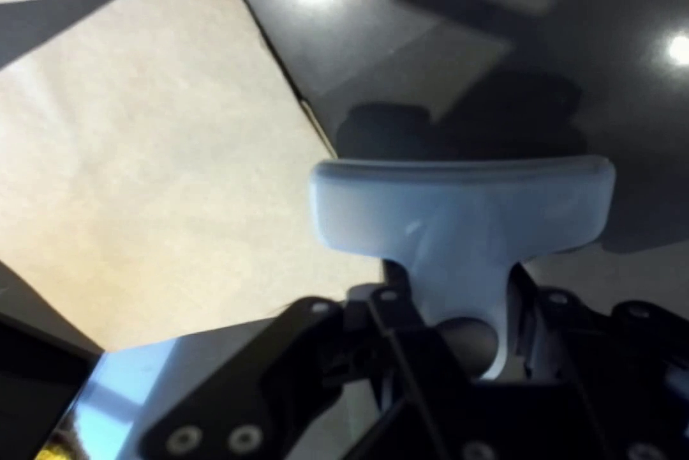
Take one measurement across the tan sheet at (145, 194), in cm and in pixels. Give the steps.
Actual size ≈ 13.5 cm
Edge pixels: (57, 37), (219, 326)
Size in pixels = √((219 - 57)² + (326 - 37)²) = 331 px
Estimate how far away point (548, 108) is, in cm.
14.3
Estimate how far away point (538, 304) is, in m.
0.13
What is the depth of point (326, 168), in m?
0.14
